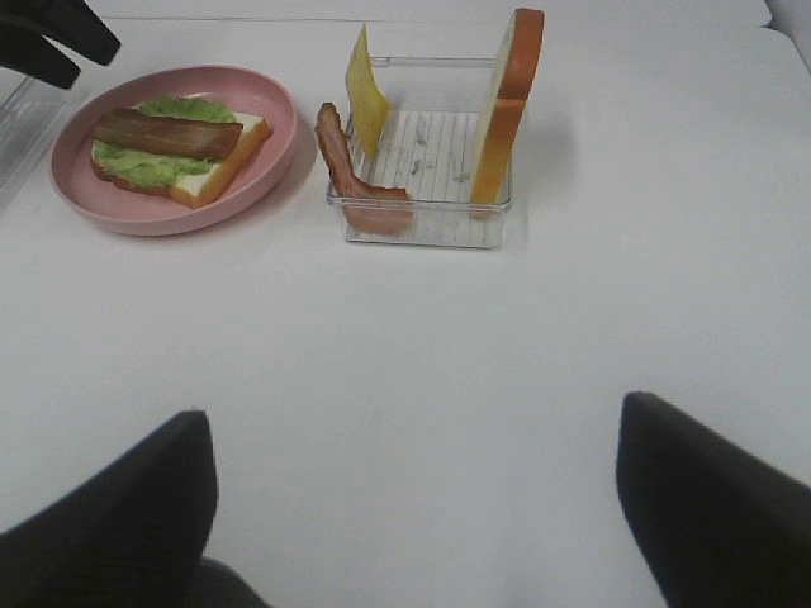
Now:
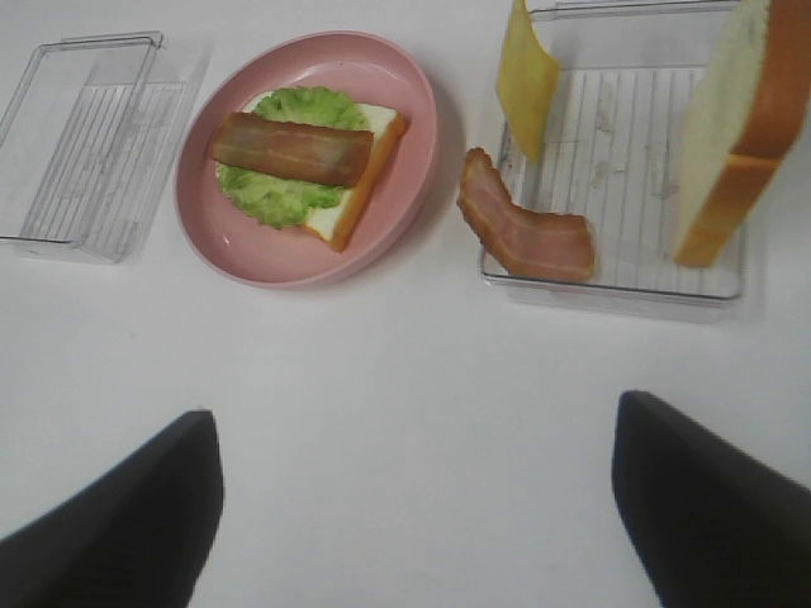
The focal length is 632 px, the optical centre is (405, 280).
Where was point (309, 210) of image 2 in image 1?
[180, 175]
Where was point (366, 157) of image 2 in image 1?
[235, 141]
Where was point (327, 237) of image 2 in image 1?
[194, 194]
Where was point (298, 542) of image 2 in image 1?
[141, 428]
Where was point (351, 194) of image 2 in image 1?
[219, 167]
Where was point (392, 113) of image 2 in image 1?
[259, 118]
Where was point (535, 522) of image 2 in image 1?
[364, 387]
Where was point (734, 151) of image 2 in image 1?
[499, 95]
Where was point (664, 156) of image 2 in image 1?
[462, 159]
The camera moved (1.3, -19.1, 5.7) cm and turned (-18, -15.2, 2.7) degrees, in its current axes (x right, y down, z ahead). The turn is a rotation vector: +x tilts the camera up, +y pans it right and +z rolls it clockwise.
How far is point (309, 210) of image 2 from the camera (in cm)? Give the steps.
Match in image 1: (180, 175)
Lens distortion: small
With the camera's turn undone = (180, 175) rotated by (18, 15.2, -2.7) degrees = (335, -27)
Parallax in y = -27 − 210 = -237 px
Pixels from centre = -27 − 280 = -307 px
Depth = (focal length × move down − pixels from centre × move ahead) / parallax = (632 × (-19.1) − (-307) × 5.7) / (-237) = (-12071.2 − (-1749.9)) / (-237) = -10321.3 / (-237) = 43.5 cm
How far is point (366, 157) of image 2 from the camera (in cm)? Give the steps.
Match in image 1: (235, 141)
Lens distortion: small
With the camera's turn undone = (235, 141) rotated by (18, 15.2, -2.7) degrees = (386, -76)
Parallax in y = -76 − 157 = -233 px
Pixels from centre = -76 − 280 = -356 px
Depth = (focal length × move down − pixels from centre × move ahead) / parallax = (632 × (-19.1) − (-356) × 5.7) / (-233) = (-12071.2 − (-2029.2)) / (-233) = -10042 / (-233) = 43.1 cm
